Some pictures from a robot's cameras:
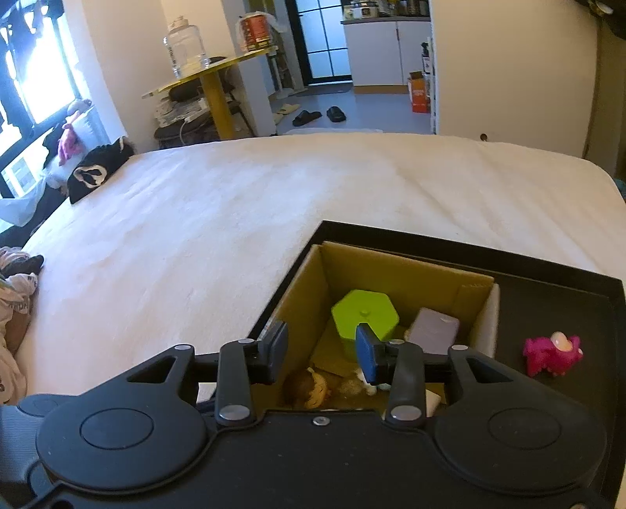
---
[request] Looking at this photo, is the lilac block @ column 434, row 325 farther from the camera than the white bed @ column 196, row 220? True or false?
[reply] false
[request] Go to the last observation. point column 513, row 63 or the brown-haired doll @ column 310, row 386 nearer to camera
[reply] brown-haired doll @ column 310, row 386
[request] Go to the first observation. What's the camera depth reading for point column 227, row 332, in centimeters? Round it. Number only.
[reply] 33
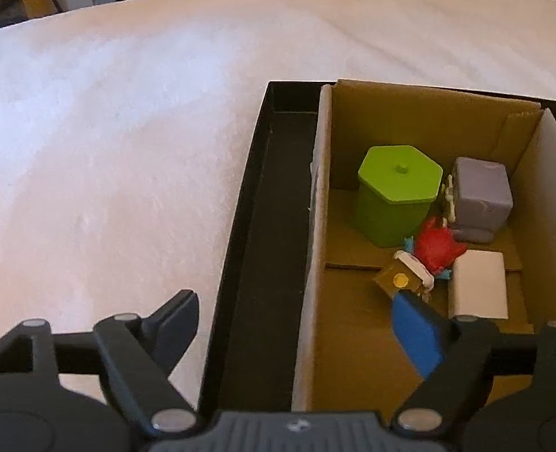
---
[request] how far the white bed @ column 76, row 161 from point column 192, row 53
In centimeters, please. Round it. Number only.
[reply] 22
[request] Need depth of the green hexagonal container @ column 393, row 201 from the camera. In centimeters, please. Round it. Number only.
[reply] 25
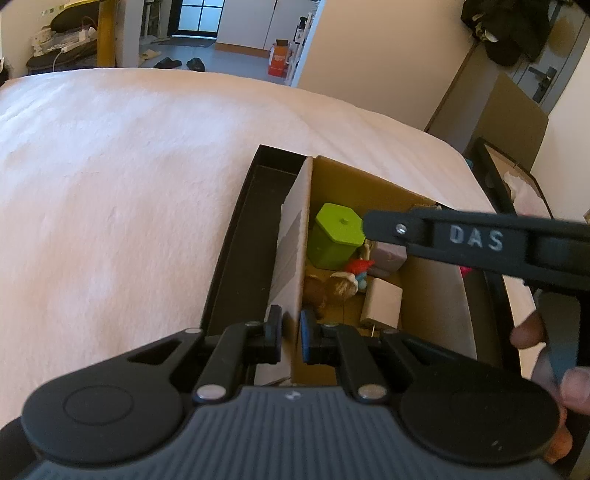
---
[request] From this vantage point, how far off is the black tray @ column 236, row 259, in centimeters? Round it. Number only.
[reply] 28
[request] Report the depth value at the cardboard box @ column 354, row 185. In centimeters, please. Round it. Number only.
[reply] 27
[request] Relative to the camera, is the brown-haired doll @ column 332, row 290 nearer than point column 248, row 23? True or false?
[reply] true
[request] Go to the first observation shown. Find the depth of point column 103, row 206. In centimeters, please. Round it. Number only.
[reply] 73
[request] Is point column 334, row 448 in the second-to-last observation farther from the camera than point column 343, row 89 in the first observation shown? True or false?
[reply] false
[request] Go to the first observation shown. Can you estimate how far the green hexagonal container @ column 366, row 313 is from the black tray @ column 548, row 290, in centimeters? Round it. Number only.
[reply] 24
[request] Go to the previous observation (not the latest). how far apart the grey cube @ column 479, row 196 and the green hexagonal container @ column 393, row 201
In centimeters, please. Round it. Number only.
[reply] 6
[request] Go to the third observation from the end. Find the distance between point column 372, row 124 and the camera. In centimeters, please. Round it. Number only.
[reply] 189
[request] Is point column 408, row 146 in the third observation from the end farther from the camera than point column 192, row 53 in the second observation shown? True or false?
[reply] true
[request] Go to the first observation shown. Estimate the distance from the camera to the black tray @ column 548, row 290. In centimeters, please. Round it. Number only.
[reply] 28
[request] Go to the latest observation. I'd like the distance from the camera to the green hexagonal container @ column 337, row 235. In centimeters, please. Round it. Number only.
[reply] 26
